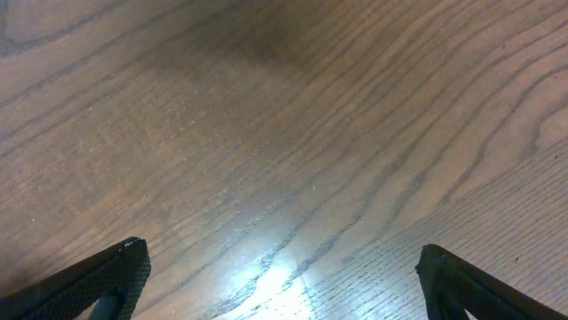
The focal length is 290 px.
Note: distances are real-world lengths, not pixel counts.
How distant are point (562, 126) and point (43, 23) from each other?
0.359 meters

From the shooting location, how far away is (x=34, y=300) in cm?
6.2

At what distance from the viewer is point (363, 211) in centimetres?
20.4

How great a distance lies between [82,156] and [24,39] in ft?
0.282

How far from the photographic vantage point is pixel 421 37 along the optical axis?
0.191 m

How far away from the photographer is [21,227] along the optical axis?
0.208m

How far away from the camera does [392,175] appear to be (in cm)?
20.1

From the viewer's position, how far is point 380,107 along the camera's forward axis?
196 mm

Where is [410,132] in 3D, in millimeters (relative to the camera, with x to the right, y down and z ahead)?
(89, -18, 198)

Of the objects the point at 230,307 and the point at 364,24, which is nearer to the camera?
the point at 364,24

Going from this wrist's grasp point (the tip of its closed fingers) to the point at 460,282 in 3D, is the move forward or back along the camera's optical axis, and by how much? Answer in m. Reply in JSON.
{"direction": "back", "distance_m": 0.021}

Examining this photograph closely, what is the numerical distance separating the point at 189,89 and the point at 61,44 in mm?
92

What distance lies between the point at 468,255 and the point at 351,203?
95 millimetres

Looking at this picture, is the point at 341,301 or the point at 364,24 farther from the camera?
the point at 341,301

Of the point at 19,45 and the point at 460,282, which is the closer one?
the point at 460,282

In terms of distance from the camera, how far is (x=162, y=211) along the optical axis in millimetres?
206

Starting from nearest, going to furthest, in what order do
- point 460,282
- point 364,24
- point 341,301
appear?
1. point 460,282
2. point 364,24
3. point 341,301

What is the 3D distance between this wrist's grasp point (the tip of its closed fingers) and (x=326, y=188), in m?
0.114

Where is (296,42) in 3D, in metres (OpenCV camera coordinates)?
(0.010, -0.078, 0.192)

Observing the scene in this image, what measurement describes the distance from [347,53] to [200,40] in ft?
0.325

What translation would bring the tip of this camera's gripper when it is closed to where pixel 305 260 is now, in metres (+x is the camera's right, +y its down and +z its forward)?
(0.018, 0.039, 0.114)

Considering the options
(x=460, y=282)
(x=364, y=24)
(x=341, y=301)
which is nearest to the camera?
(x=460, y=282)

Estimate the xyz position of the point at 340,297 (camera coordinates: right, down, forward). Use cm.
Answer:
(4.4, 10.2, 21.2)

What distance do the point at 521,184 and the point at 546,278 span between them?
0.074m

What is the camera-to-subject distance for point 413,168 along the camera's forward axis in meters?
0.201

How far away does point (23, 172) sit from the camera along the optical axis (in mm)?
203

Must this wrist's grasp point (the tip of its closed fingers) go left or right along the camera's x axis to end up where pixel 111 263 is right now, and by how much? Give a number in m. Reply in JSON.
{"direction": "left", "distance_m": 0.047}
